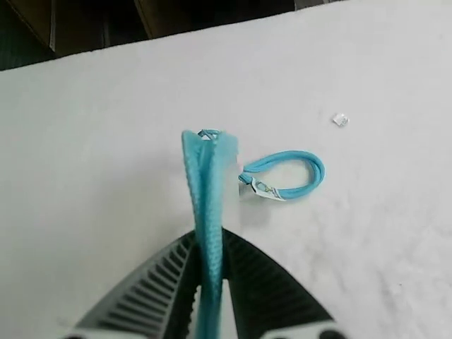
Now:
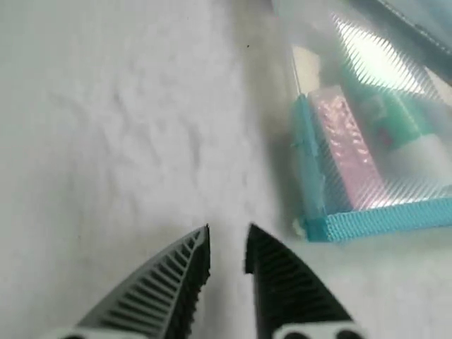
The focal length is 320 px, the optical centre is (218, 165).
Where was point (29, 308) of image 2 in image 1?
out of view
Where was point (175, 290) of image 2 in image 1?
on the gripper
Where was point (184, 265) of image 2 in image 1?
on the gripper
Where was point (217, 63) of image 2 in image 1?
hidden
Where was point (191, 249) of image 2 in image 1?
on the gripper
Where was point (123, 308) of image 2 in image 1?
on the gripper
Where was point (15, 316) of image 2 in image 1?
out of view
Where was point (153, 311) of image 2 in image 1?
on the gripper
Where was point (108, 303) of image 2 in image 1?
on the gripper
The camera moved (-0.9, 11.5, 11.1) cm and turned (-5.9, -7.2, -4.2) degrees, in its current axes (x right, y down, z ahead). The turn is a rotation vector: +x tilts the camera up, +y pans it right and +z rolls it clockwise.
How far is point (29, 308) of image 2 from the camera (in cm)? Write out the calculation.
Match in image 1: out of view, so can't triangulate
Estimated depth ≈ 15.0 cm
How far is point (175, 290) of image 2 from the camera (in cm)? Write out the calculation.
Match in image 1: it moves with the camera, so can't triangulate
Estimated depth ≈ 9.5 cm
